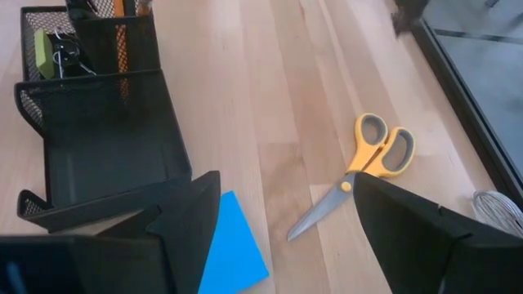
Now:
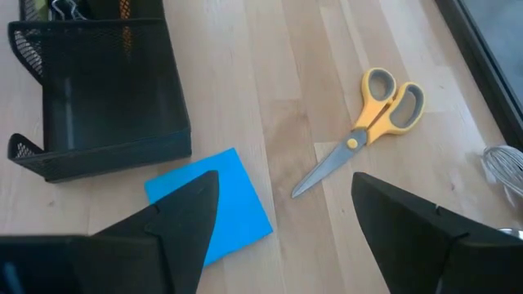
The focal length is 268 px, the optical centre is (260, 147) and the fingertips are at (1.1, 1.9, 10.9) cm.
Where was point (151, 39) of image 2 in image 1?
[148, 89]
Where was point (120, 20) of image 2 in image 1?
[118, 74]
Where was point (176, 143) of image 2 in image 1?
[176, 189]
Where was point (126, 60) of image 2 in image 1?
[123, 110]
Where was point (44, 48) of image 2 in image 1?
[45, 103]
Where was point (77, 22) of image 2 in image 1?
[76, 78]
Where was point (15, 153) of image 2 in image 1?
[23, 209]
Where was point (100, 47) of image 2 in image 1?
[99, 99]
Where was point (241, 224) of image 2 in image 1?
[237, 267]
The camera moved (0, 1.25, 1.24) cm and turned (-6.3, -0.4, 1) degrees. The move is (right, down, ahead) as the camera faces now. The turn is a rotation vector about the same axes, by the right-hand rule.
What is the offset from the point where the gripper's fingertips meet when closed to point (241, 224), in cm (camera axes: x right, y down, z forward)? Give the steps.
Match in image 1: (237, 267)
Lens distortion: small, but the shift is too small to rely on once the turn is undone
Estimated depth ≈ 19.9 cm
Right of the camera = (x - centre x) * depth / focal length = (241 - 260) * 19.9 / 268 = -1.4 cm
Down from the camera = (y - centre y) * depth / focal length = (224 - 147) * 19.9 / 268 = 5.7 cm
From the fingertips = (right, down, depth) - fingertips = (-1.4, 5.7, 19.9) - (1.1, 1.9, 10.9) = (-2.5, 3.8, 9.0) cm
Between the fingers? no
